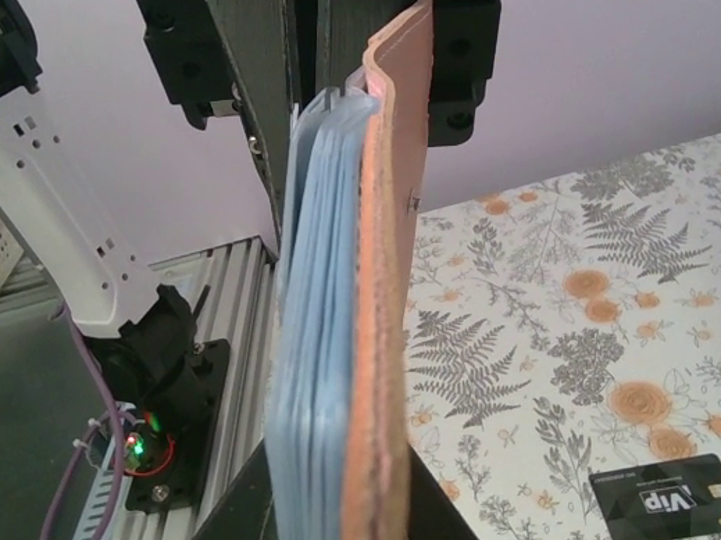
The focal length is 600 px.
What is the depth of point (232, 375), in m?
0.62
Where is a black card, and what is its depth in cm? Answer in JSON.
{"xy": [673, 500], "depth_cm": 38.8}
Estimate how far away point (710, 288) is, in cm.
52.0
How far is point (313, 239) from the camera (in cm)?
6.7
